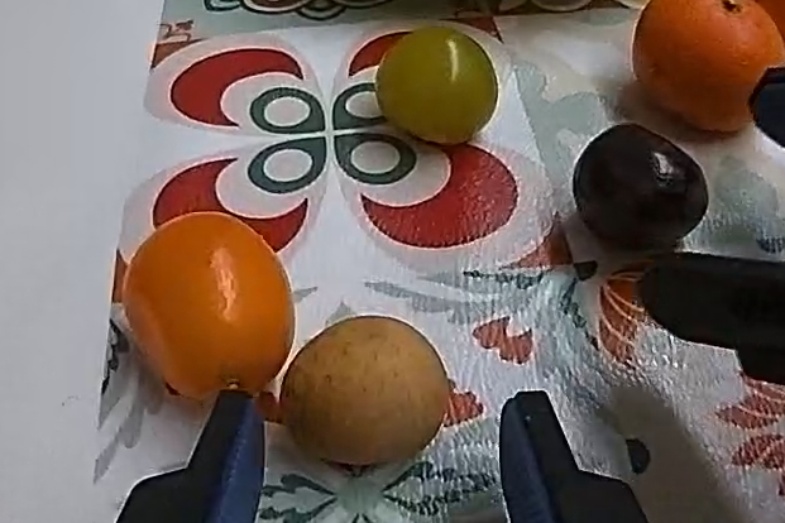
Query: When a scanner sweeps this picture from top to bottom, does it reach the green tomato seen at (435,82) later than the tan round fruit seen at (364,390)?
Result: no
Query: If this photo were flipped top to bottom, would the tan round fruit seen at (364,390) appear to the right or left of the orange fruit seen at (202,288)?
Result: right
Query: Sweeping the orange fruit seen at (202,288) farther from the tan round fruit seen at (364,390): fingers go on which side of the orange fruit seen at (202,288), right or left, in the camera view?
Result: right
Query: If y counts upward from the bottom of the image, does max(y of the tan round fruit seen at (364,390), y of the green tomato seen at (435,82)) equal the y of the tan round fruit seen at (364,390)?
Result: no
